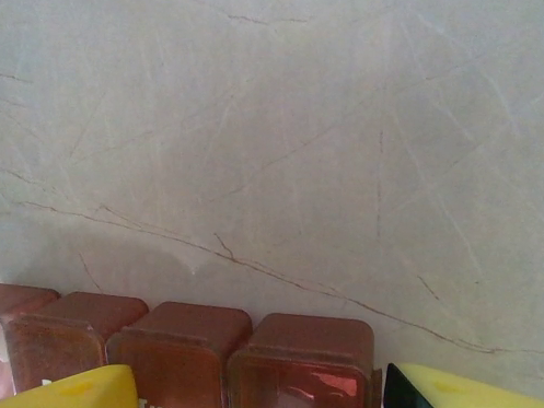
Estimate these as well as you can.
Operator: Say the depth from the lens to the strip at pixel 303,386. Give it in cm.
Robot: 8.0 cm
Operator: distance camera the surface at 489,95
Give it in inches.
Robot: 3.3 in
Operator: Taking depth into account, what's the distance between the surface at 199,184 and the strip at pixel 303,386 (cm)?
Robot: 5.1 cm
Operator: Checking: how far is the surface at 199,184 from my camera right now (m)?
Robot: 0.102 m
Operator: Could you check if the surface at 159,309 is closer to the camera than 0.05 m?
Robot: no
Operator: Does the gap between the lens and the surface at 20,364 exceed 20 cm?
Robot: no
